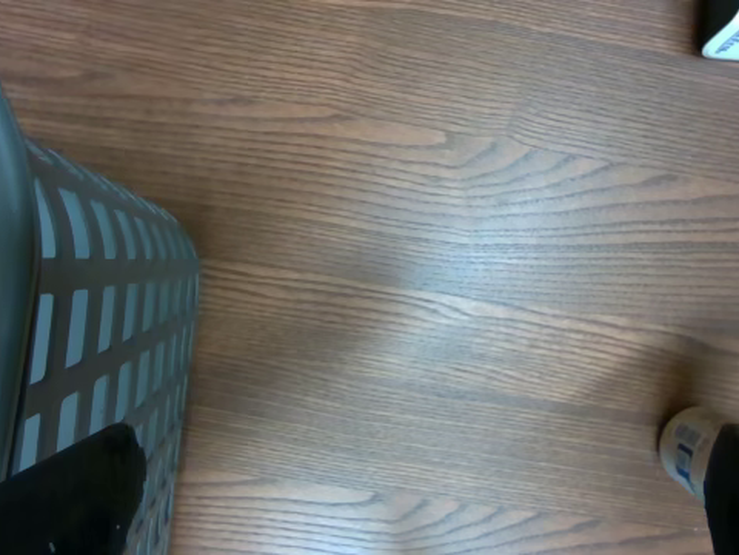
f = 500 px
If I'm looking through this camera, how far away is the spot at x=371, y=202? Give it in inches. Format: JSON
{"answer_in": 15.0}
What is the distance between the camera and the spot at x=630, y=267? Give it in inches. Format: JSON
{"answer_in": 15.1}
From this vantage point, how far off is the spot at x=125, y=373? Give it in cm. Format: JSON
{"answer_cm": 22.4}
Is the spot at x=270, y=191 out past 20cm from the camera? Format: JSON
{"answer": true}
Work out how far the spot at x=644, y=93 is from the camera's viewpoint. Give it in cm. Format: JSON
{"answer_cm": 37.6}
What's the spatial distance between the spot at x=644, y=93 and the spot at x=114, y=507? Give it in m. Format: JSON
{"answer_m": 0.428}
